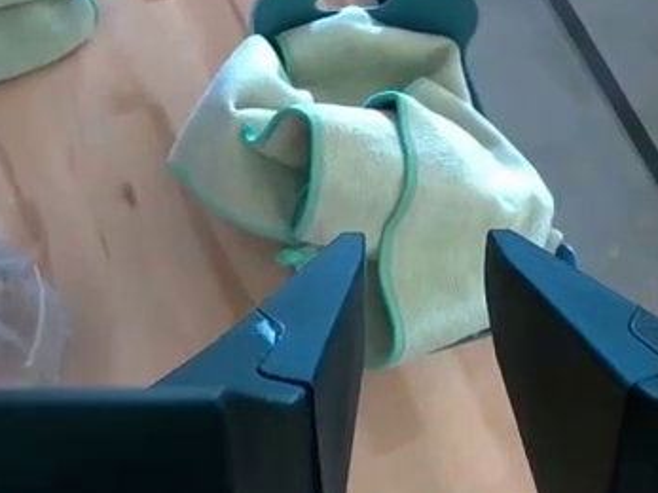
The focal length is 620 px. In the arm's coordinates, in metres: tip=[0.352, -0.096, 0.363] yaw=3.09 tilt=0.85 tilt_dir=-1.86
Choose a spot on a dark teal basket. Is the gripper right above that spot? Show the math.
Dark teal basket: pixel (368, 2)
Going straight down, the gripper lands at: (262, 413)
Gap right in the image ≈ 0.052 m
Gap up in the image ≈ 0.312 m
Image right, in the arm's axes = (cos(yaw), sin(yaw)) = (cos(3.09), sin(3.09)) = (-0.999, 0.052)
Image up, in the arm's axes = (-sin(yaw), cos(yaw)) = (-0.052, -0.999)
Move = gap right × image right + gap up × image up = 0.052 × (-0.999, 0.052) + 0.312 × (-0.052, -0.999) = (-0.068, -0.309) m
Goal = tip + move = (0.352, -0.096) + (-0.068, -0.309) = (0.284, -0.405) m
Length of the move = √((-0.068)² + (-0.309)²) = 0.316 m
Lined up (within 0.02 m)? 0.316 ≥ 0.02, so no
